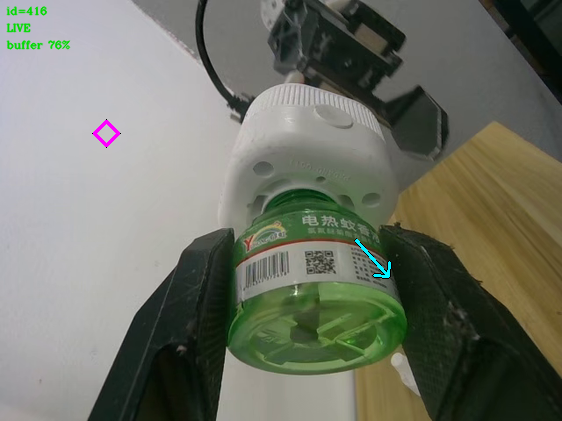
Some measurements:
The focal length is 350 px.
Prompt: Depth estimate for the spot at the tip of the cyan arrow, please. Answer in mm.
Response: 77

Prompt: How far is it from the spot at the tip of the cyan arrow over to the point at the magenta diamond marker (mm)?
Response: 493

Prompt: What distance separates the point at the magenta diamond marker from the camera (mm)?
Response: 475

